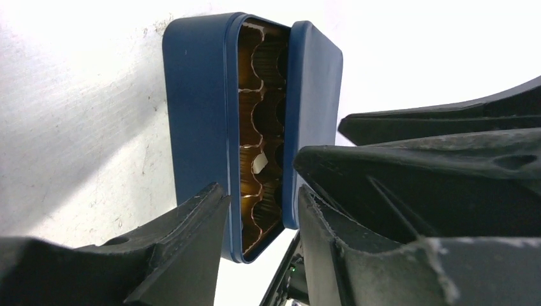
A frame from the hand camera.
Give me the depth of the compartmented box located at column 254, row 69. (Unit: cm) Roughly is fine.
Answer: 22 cm
Looking down the gripper's axis, how far ahead of the tips is the blue lid located at column 316, row 58? (Unit: cm) Roughly is fine.
Answer: 14 cm
does the gripper's pointing line pass within 2 cm of the compartmented box
(yes/no)
Answer: yes
